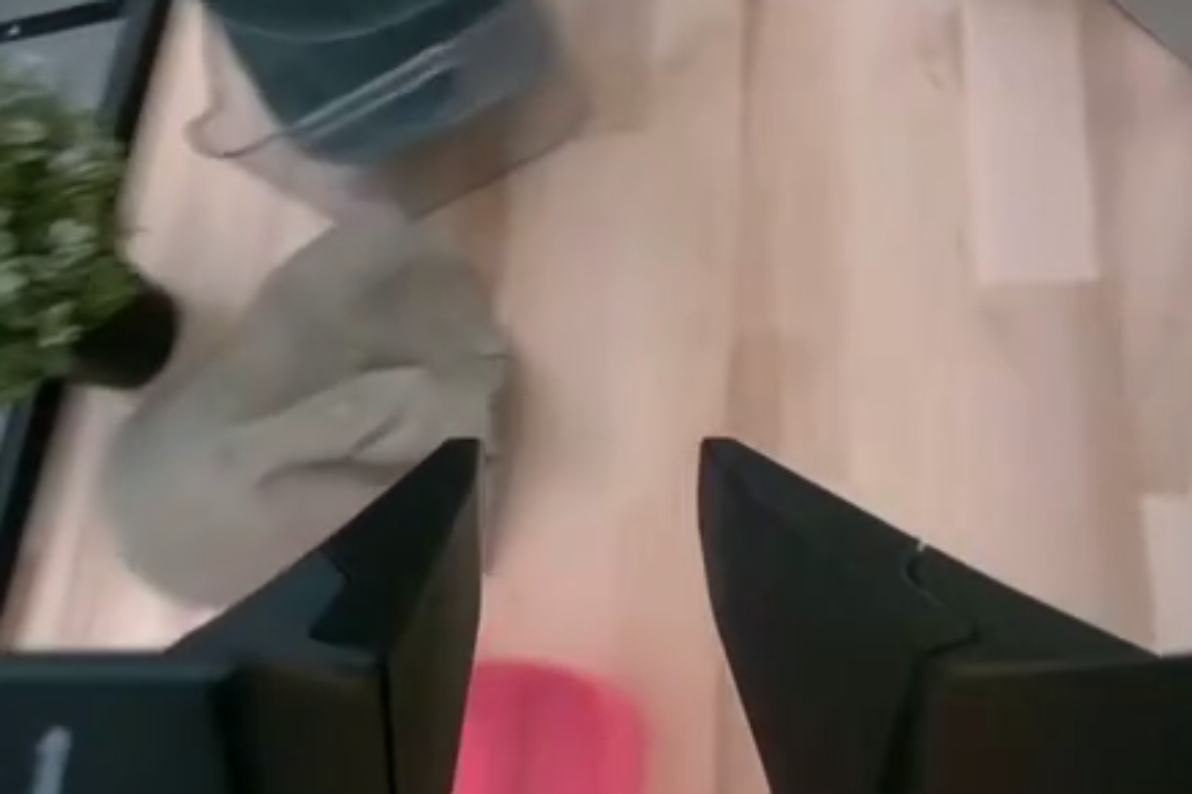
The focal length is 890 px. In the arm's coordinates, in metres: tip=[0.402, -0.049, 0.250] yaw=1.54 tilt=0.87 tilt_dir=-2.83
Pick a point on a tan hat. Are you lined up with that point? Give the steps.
Tan hat: at (353, 375)
Spot straight below the gripper: (804, 669)
Offset right in the picture: about -0.170 m
Offset up in the picture: about 0.126 m
Picture right, in the arm's axes = (cos(yaw), sin(yaw)) = (cos(1.54), sin(1.54)) = (0.031, 1.000)
Picture up, in the arm's axes = (-sin(yaw), cos(yaw)) = (-1.000, 0.031)
Move = offset right * picture right + offset up * picture up = -0.170 * (0.031, 1.000) + 0.126 * (-1.000, 0.031) = (-0.131, -0.166) m
Goal = tip + move = (0.402, -0.049) + (-0.131, -0.166) = (0.271, -0.215) m
Distance to move = sqrt((-0.131)^2 + (-0.166)^2) = 0.211 m
Lined up (within 0.02 m)? 0.211 >= 0.02, so no
